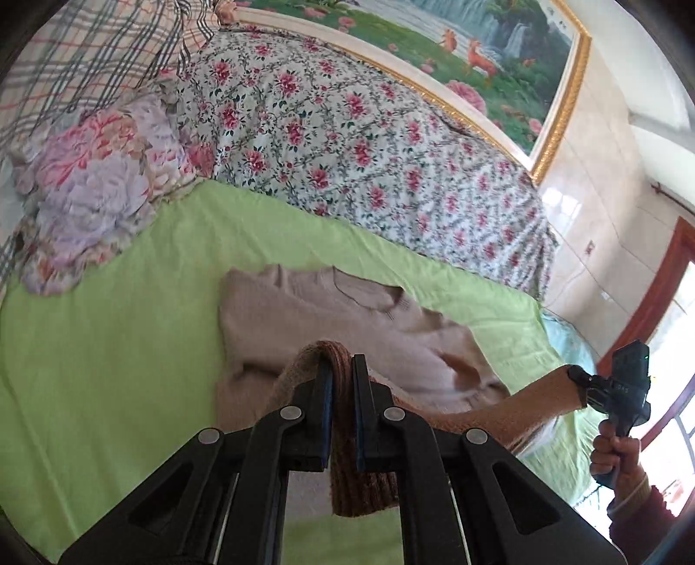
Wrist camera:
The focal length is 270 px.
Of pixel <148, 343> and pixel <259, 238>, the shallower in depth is pixel <148, 343>.
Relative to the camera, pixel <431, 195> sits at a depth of 644 mm.
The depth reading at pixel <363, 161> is 543 mm.
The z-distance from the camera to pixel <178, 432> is 188 mm.
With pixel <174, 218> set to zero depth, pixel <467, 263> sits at 386 mm.
